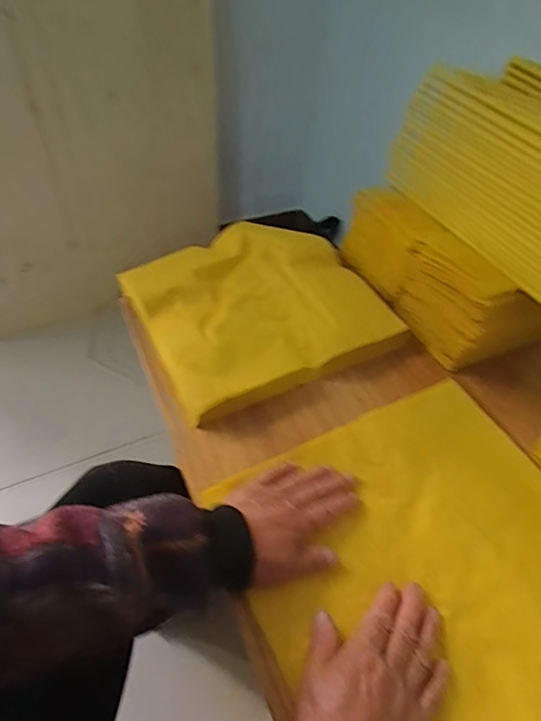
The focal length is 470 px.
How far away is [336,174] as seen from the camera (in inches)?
55.72

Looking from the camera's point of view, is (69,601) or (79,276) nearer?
(69,601)

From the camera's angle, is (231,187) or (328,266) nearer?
(328,266)

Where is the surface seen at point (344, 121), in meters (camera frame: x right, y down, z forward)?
(0.208, -0.670, 1.313)

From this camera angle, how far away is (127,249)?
44.41 inches

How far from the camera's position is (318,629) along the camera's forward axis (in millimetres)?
375

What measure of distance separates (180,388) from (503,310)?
369 mm

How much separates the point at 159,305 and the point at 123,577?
13.50 inches

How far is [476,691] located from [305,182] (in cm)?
130.0

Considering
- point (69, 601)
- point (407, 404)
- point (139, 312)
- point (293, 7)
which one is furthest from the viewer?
point (293, 7)

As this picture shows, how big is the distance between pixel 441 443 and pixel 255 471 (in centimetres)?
20.1

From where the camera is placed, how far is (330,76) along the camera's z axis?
1.205 metres

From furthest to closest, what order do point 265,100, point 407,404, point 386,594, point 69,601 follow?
point 265,100 → point 407,404 → point 386,594 → point 69,601

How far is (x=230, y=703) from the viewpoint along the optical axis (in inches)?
28.47

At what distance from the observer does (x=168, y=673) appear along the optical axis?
2.465 ft

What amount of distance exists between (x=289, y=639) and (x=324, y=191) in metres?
1.305

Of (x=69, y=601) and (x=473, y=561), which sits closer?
(x=69, y=601)

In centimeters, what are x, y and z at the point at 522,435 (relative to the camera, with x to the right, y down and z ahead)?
(28.2, 8.4, 52.5)

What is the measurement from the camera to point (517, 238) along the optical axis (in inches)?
19.60

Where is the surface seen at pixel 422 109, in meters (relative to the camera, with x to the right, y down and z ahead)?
(0.193, -0.320, 0.595)

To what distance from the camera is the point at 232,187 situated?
1.311 m

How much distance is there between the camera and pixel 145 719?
712 mm

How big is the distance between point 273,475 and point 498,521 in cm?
22.2
